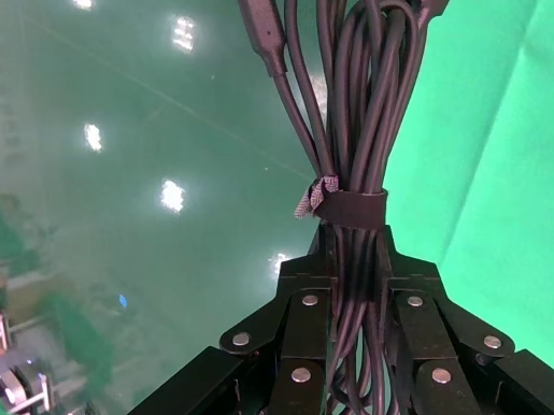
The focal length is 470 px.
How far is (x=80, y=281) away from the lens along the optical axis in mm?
1167

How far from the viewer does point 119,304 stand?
3.438 feet

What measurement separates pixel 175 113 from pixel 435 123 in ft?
1.283

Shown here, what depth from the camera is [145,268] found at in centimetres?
90.5

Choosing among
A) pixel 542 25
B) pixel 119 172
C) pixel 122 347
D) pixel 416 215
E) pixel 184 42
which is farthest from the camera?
pixel 122 347

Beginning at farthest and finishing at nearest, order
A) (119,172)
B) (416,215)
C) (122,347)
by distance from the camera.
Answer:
1. (122,347)
2. (119,172)
3. (416,215)

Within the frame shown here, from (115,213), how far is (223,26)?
48.2 centimetres

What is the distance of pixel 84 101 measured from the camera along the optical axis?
0.858 meters

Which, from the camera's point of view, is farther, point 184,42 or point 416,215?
point 184,42

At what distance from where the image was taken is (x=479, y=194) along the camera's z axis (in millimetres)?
412

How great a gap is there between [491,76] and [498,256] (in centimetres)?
16.2

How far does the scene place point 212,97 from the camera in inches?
24.37

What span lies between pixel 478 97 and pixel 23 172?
1.107m

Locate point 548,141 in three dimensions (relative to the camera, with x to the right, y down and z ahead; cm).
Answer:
(22.1, -5.4, 36.2)

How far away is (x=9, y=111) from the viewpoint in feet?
3.667

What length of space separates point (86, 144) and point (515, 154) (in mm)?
765

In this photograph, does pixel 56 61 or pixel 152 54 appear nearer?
pixel 152 54

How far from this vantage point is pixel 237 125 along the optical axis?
1.977ft

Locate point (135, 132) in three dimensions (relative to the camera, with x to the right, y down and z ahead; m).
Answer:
(-0.222, -0.117, 0.778)

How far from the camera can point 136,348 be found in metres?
1.066

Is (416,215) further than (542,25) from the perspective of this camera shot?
Yes

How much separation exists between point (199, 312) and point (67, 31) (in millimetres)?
514

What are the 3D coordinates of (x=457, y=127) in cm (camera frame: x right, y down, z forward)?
(16.2, -7.2, 40.9)
